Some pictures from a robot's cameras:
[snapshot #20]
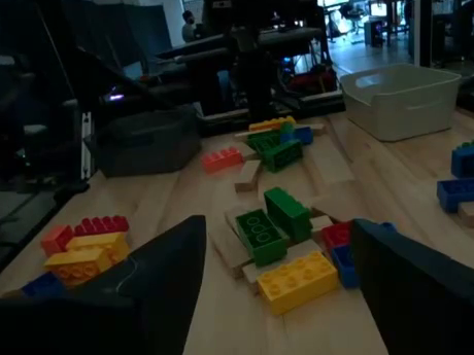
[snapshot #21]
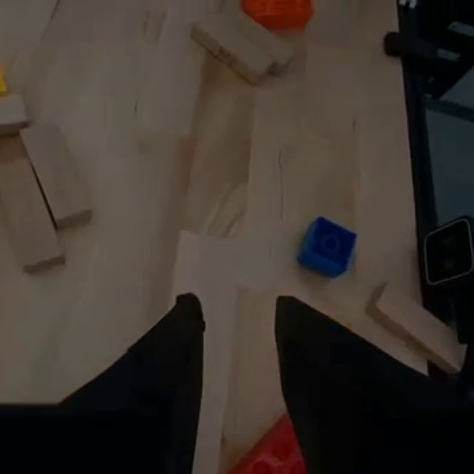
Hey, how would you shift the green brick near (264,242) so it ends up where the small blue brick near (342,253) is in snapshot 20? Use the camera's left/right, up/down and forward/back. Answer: Right: 6.9 cm, down: 0.8 cm, back: 1.2 cm.
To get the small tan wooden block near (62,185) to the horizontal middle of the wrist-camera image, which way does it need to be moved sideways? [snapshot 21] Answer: Right.
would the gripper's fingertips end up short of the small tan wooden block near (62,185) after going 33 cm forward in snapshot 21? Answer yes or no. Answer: No.
